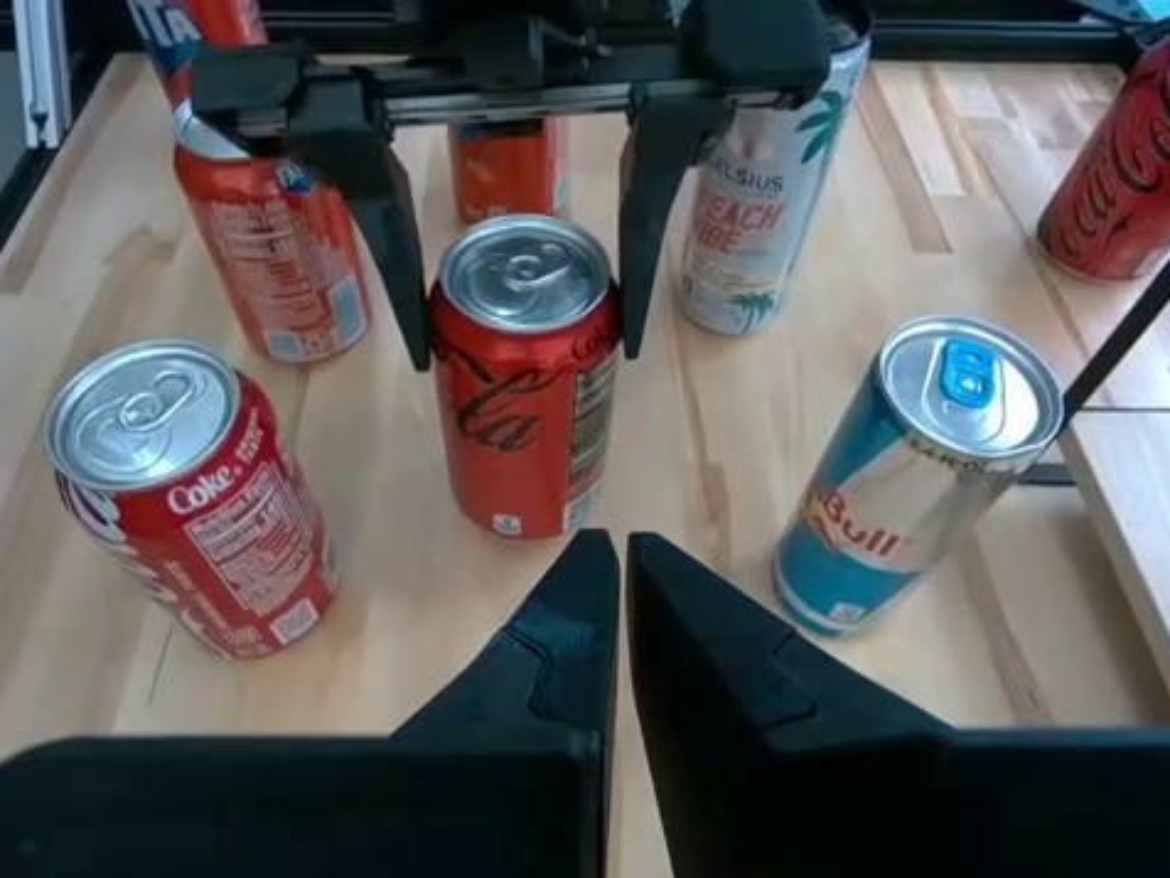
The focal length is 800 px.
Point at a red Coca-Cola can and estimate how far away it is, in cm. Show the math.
Position in the image: (524, 370)
Edges: (437, 384), (614, 370)
Size in the image = √((614 − 437)² + (384 − 370)²) = 178 px
True size ≈ 5.8 cm
Depth = focal length × true size ÷ size in the image = 800 × 5.8 ÷ 178 = 26.1 cm
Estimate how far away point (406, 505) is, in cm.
35.3
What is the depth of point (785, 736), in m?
0.057
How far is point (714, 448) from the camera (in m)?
0.374
